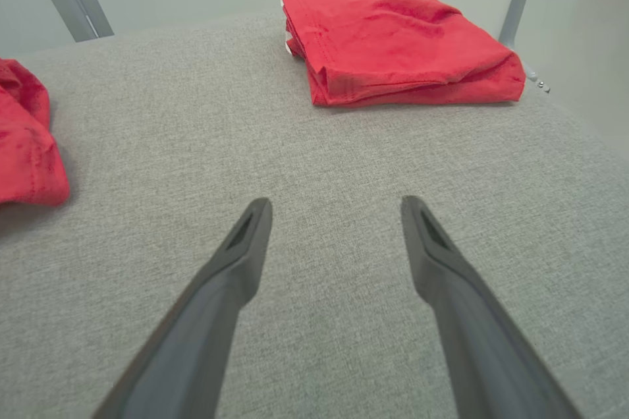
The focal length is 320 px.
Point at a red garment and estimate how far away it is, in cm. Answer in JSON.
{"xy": [392, 49], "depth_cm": 24.5}
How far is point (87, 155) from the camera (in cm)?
20.7
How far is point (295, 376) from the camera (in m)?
0.135
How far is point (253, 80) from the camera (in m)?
0.262
